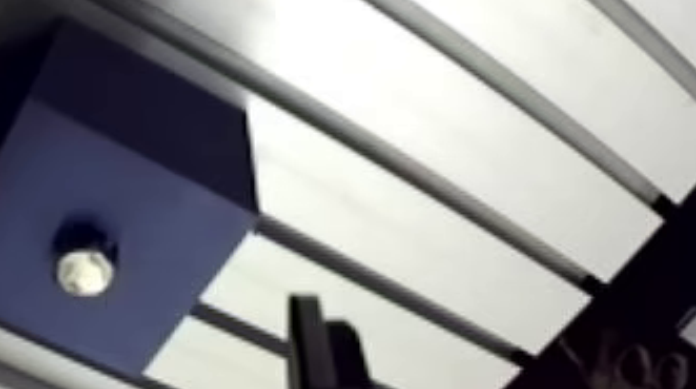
The spot at (x=200, y=366) is at a depth of 350 millimeters.
For the spot at (x=591, y=57) versus the spot at (x=636, y=358), closer to the camera is the spot at (x=591, y=57).
Checking the spot at (x=520, y=255) against the spot at (x=348, y=83), the farther from the camera turns out to be the spot at (x=520, y=255).
The spot at (x=423, y=196) is at a depth of 322 millimeters.
The z-distance from the camera to the spot at (x=175, y=68) is 277 millimeters.
